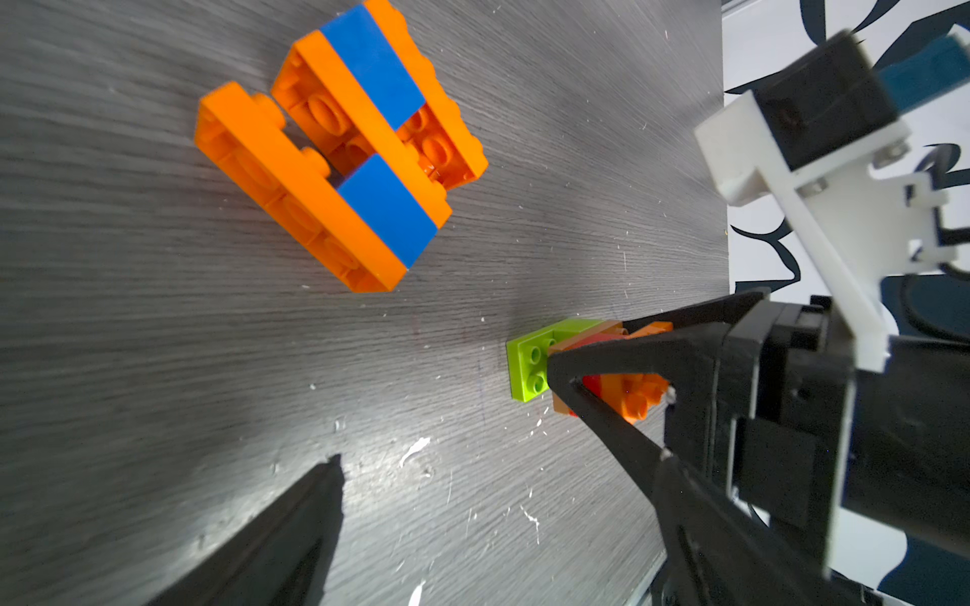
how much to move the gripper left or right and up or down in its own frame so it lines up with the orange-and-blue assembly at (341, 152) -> Left 5.4 cm and up 7.5 cm.
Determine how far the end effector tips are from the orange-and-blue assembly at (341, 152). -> ~11.5 cm.
